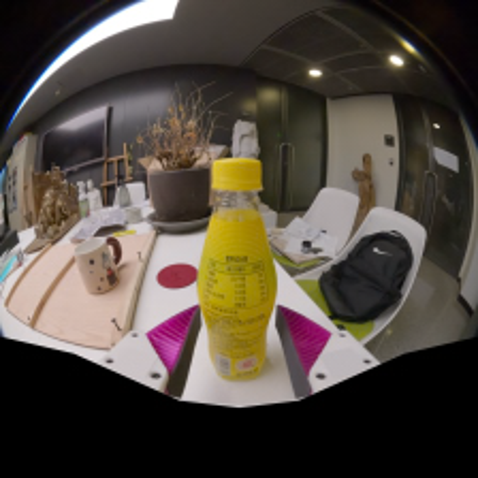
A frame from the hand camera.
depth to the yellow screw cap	0.101 m
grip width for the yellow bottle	0.052 m
